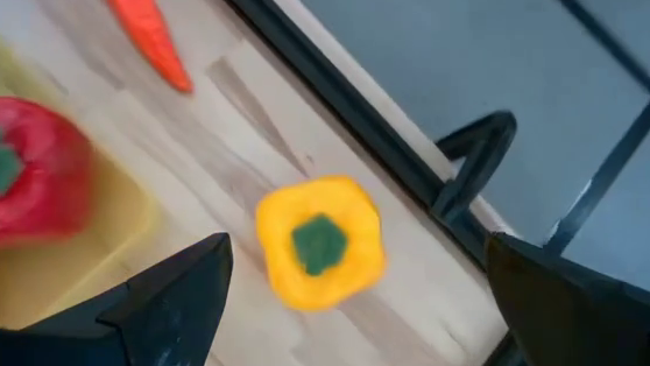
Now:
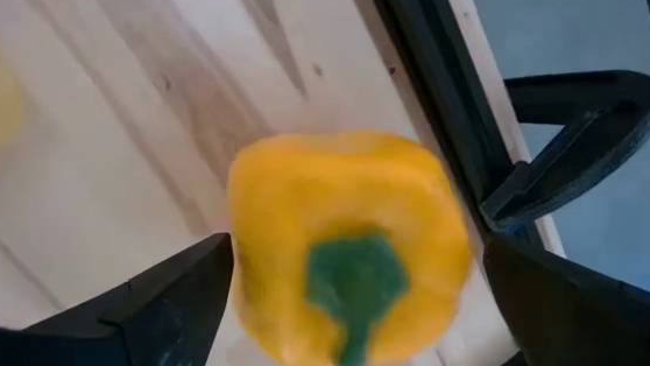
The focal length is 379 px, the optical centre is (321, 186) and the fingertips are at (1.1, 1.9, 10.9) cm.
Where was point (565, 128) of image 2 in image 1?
[469, 154]
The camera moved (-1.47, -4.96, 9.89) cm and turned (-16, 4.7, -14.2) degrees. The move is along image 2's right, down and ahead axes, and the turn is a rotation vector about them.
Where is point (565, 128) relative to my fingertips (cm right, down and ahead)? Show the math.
Same point in image 1: (469, 154)
Lens distortion: small
With the camera's turn undone = (469, 154) rotated by (16, -4.7, 14.2) degrees = (457, 81)
Parallax in x = 457 - 565 = -108 px
Pixels from centre = 457 - 321 = 136 px
Depth = (focal length · move right - pixels from centre · move ahead) / parallax = (379 · (-1.47) - 136 · 9.89) / (-108) = (-557.13 - 1345.04) / (-108) = -1902.17 / (-108) = 17.6 cm
Right of the camera ≈ 11.5 cm
Down from the camera ≈ -2.7 cm
From the fingertips = (right, down, depth) - fingertips = (11.5, -2.7, 17.6) - (1.1, 1.9, 10.9) = (10.4, -4.6, 6.7) cm
Is that point where the fingertips would close? no
